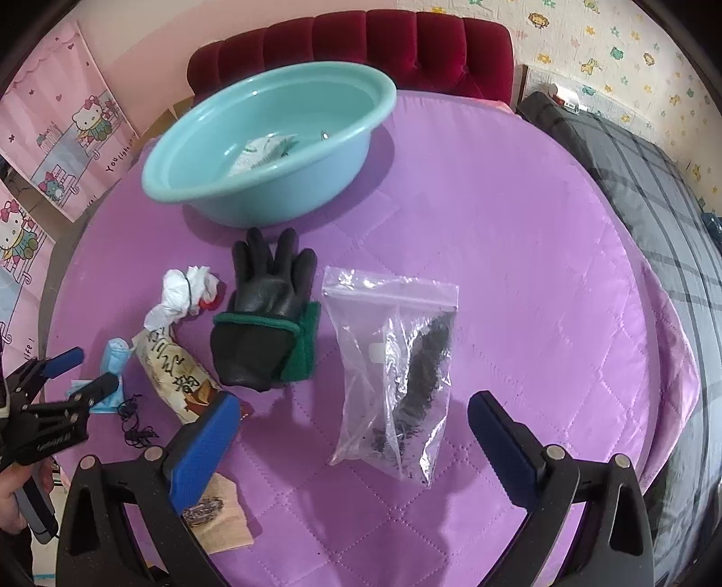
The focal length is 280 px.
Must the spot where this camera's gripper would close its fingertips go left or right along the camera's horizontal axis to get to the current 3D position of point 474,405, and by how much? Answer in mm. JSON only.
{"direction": "right", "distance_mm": 48}

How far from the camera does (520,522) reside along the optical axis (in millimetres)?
133

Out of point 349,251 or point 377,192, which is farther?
point 377,192

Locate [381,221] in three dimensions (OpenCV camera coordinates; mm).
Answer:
(23, -84, 243)

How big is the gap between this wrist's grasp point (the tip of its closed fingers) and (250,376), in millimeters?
69

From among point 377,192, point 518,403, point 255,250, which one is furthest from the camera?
point 377,192

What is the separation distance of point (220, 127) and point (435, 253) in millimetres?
322

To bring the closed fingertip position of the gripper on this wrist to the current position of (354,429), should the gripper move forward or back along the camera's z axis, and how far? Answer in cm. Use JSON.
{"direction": "forward", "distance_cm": 2.5}

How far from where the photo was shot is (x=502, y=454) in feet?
0.255

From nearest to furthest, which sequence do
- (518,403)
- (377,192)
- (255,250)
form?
1. (518,403)
2. (255,250)
3. (377,192)

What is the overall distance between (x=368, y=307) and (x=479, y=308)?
8.9 centimetres

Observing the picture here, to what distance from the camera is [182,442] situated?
0.070 metres

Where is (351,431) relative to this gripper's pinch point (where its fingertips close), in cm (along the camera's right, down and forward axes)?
(-0.4, 3.3, 2.6)

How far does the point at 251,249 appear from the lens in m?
0.219

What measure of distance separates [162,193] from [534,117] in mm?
1278

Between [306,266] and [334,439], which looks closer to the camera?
[334,439]

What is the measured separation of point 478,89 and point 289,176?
98.9 centimetres

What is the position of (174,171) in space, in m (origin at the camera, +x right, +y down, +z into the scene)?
(-0.202, -0.157, 0.231)

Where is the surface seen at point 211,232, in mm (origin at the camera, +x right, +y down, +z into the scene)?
(-159, -89, 268)

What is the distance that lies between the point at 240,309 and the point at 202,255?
127mm

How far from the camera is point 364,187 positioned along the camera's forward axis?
26.4cm

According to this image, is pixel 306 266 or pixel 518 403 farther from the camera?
pixel 306 266

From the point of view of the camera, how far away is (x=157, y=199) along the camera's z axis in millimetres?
168

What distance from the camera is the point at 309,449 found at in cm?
17.8

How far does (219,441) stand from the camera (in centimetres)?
8.8

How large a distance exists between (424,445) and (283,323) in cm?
11.5

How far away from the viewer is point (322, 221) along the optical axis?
252 millimetres
